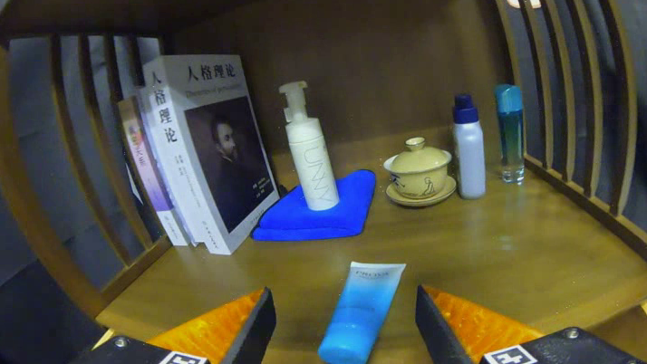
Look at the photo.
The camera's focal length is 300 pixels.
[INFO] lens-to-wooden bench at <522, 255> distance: 20.7 centimeters
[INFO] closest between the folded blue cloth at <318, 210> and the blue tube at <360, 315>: The blue tube
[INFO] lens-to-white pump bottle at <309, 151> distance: 34.7 centimeters
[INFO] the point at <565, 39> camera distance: 18.5 centimeters
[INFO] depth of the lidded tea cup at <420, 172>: 31.1 centimeters
